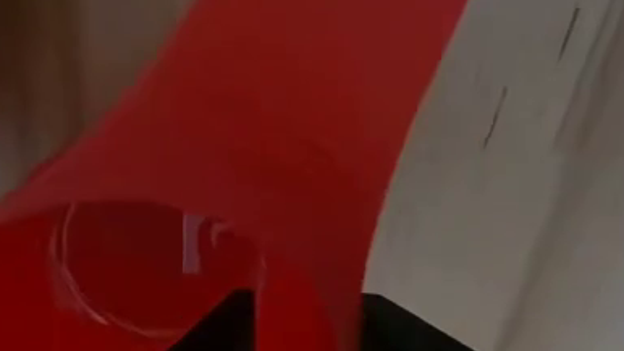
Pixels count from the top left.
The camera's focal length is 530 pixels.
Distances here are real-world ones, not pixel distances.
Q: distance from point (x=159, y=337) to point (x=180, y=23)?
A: Roughly 8.1 cm
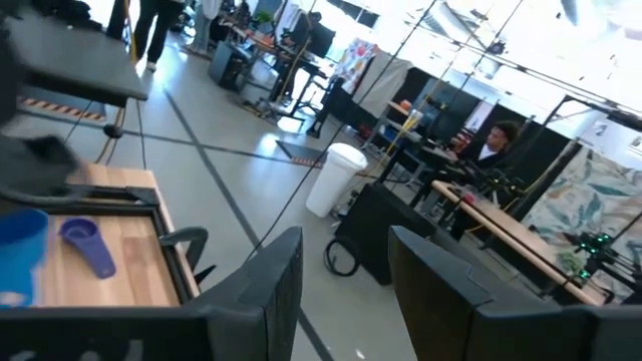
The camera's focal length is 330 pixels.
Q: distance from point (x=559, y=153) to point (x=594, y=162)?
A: Roughly 34.4 cm
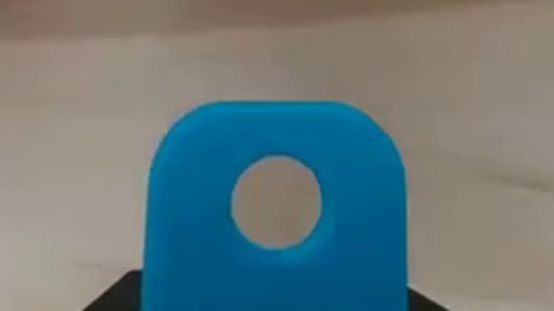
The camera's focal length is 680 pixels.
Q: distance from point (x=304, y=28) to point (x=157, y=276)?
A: Roughly 9.2 cm
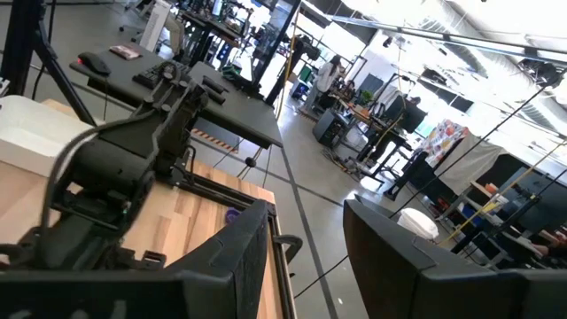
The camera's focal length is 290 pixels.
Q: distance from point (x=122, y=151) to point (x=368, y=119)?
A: Roughly 486.6 cm
